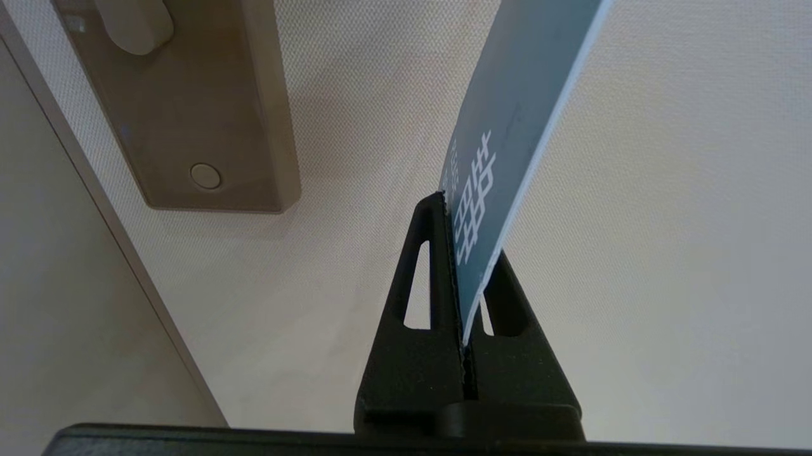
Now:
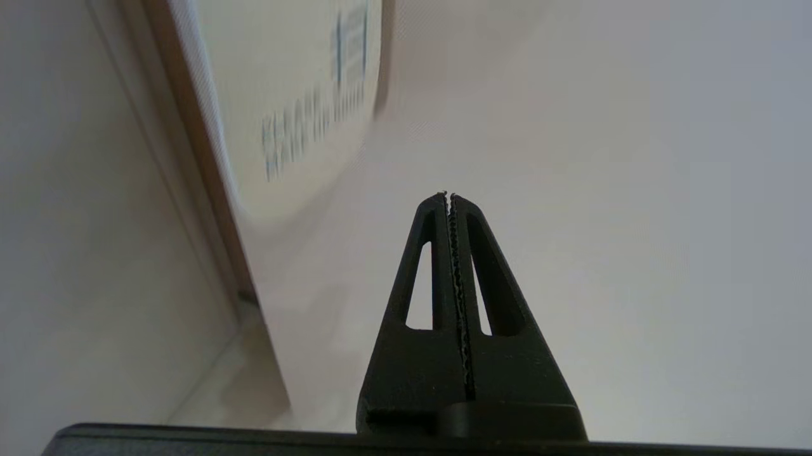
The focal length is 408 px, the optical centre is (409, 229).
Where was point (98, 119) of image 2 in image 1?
[61, 215]
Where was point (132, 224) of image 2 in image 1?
[101, 317]
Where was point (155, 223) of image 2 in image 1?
[127, 313]
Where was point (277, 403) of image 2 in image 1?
out of view
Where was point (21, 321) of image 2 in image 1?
out of view
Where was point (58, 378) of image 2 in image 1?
out of view
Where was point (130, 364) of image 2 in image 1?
out of view
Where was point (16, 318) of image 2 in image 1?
out of view
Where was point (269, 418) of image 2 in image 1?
out of view
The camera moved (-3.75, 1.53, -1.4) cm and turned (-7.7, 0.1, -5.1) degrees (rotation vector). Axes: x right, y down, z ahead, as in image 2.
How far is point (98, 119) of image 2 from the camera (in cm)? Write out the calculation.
In image 1: (61, 215)
Lens distortion: small
Corrected for the turn = (61, 215) rotated by (7.7, -0.1, 5.1) degrees = (58, 128)
Shift in x = 58 - 98 = -40 px
Pixels from centre = 58 - 409 = -351 px
Depth = (focal length * move right - pixels from centre * move ahead) / shift = (408 * (-3.75) - (-351) * (-1.4)) / (-40) = (-1530 - 491.4) / (-40) = -2021.4 / (-40) = 50.5 cm
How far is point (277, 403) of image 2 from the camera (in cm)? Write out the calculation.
In image 1: out of view, so can't triangulate
Depth ~ 86.2 cm
